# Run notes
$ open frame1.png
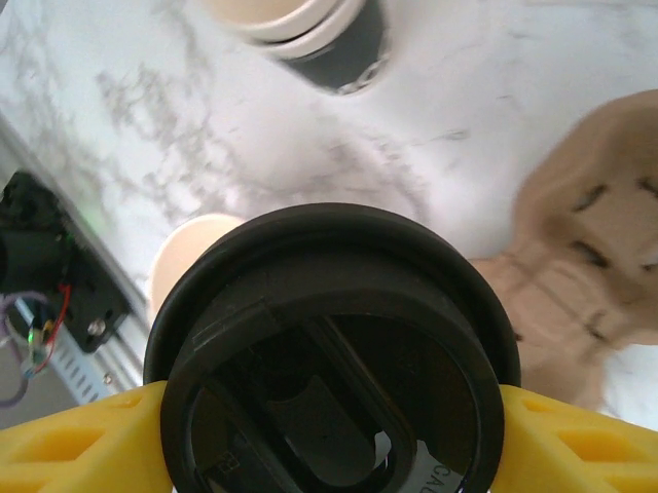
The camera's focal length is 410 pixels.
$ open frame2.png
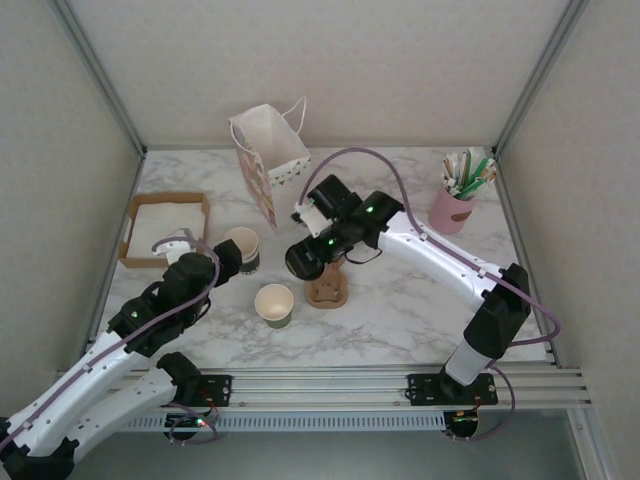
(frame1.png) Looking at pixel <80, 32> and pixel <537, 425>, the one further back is pixel <80, 32>.
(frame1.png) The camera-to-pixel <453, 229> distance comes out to 10.7 inches.
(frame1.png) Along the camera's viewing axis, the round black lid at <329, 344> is 3.0 inches out.
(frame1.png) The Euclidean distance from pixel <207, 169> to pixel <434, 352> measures 12.0 inches.
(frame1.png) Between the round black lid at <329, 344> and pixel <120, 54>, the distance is 16.1 inches.
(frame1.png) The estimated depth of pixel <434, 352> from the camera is 3.1 inches.
